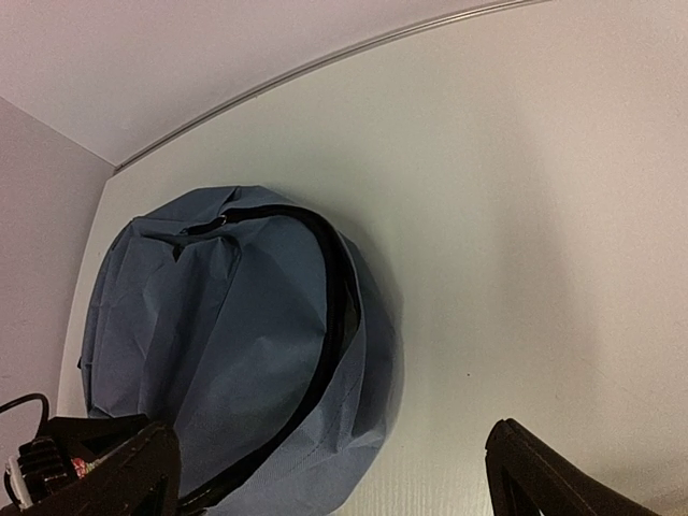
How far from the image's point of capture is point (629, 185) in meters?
0.22

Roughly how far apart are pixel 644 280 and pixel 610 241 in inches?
1.56

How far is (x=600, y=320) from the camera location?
21.1 centimetres

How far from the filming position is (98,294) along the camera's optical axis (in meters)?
0.43

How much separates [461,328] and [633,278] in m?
0.14

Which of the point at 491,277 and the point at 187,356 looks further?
the point at 187,356

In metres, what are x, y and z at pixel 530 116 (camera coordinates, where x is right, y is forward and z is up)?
(0.176, 0.287, 0.129)

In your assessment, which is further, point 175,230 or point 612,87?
point 175,230

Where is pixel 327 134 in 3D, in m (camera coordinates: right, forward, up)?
(-0.010, 0.403, 0.140)

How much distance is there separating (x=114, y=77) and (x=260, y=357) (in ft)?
1.89

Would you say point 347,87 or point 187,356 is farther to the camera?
point 347,87

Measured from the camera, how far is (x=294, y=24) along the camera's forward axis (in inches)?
17.41

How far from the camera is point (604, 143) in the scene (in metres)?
0.24

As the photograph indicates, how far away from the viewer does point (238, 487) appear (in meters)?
0.19

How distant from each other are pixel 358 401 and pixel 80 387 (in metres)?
0.57

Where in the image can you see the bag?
[215,344]

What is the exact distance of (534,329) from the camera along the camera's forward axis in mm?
233

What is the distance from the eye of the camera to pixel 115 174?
30.02 inches
